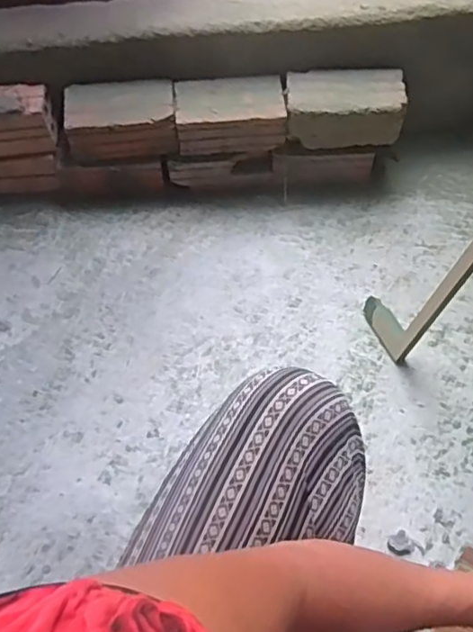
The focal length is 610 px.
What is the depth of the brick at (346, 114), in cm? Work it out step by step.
Endpoints: (287, 111), (407, 105)
Real size ≈ 19.5 cm
Apparent size = √((407 - 287)² + (111 - 105)²) = 120 px
Depth = focal length × real size / apparent size = 610 × 19.5 / 120 = 99.1 cm
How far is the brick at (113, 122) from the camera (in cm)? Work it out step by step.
Endpoints: (63, 122), (174, 122)
Real size ≈ 17.7 cm
Apparent size = 174 - 63 = 111 px
Depth = focal length × real size / apparent size = 610 × 17.7 / 111 = 97.3 cm
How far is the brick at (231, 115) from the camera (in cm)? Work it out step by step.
Endpoints: (174, 115), (287, 115)
Real size ≈ 17.9 cm
Apparent size = 287 - 174 = 113 px
Depth = focal length × real size / apparent size = 610 × 17.9 / 113 = 96.6 cm
